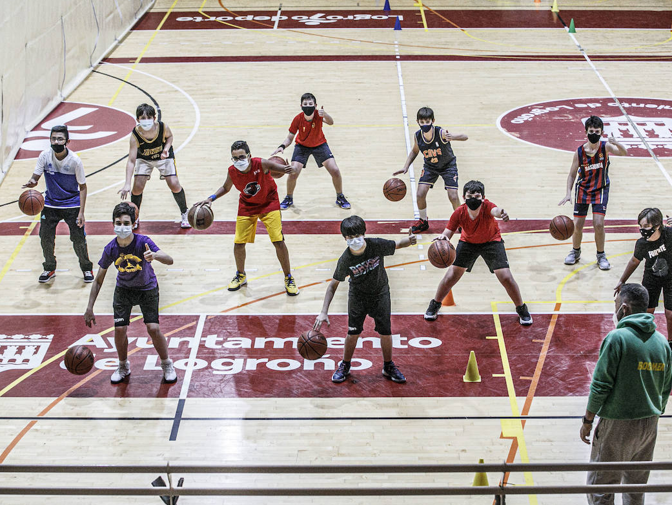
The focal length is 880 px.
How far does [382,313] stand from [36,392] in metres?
3.88

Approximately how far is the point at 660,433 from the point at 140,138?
8154 mm

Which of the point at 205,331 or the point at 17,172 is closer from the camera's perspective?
the point at 205,331

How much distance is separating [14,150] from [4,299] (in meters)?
5.80

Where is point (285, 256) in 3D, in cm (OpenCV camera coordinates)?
(-67, 5, 1159)

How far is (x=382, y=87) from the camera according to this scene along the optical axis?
20.2m

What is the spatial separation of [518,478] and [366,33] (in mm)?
18524

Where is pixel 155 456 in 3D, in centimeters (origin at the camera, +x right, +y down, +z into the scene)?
(-175, 197, 856)

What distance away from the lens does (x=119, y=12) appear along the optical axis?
24350mm

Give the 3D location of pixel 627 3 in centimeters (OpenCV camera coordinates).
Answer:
(918, -782, 2771)

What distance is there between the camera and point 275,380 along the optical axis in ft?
32.3

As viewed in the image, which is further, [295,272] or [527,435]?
[295,272]

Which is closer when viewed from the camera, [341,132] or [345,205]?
[345,205]

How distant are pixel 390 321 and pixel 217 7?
20.8m

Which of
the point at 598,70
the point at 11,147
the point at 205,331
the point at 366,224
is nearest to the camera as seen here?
the point at 205,331

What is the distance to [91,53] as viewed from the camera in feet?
72.0

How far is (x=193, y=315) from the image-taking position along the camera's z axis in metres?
11.3

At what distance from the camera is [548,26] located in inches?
985

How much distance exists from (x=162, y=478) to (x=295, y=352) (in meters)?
2.76

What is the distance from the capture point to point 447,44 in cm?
2347

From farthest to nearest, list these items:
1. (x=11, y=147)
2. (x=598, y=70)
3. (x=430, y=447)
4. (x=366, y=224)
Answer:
(x=598, y=70)
(x=11, y=147)
(x=366, y=224)
(x=430, y=447)

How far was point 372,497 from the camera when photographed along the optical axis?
8046 millimetres

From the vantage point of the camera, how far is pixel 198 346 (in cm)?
1056
